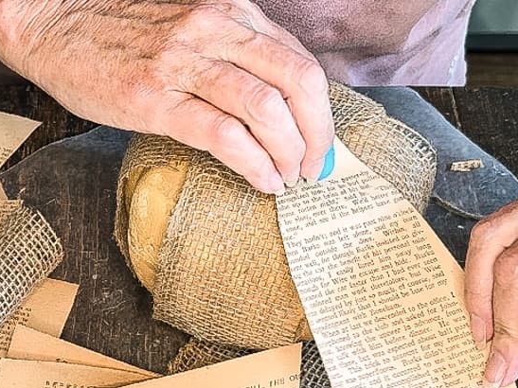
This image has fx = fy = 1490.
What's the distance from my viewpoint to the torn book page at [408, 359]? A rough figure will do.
65 centimeters
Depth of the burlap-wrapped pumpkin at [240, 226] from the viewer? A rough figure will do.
67 centimeters
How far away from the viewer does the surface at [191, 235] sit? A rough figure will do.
67 centimeters
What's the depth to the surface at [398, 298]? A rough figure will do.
66 centimeters
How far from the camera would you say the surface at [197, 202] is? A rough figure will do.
67 centimeters
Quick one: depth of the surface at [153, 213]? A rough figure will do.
69 centimeters
